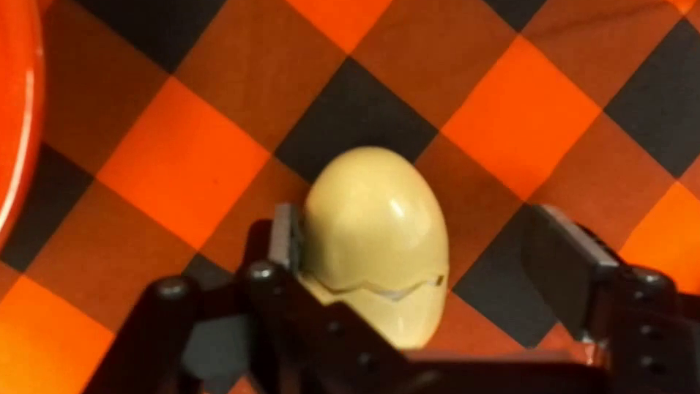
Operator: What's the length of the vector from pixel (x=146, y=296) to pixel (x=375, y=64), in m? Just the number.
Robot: 0.100
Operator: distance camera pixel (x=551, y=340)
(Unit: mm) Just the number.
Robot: 206
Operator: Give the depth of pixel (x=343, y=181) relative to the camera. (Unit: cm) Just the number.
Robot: 15.7
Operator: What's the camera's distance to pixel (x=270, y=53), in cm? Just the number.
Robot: 16.3
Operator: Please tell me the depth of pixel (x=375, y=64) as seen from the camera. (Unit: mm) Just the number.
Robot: 169
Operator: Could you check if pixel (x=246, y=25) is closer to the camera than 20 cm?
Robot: yes
